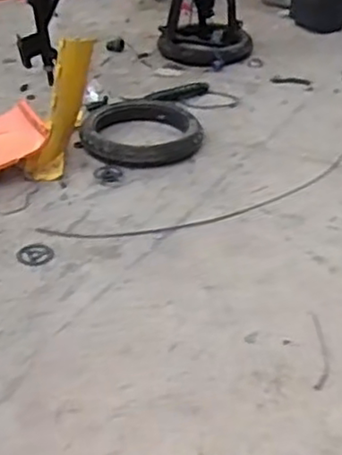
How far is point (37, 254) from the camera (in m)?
1.568
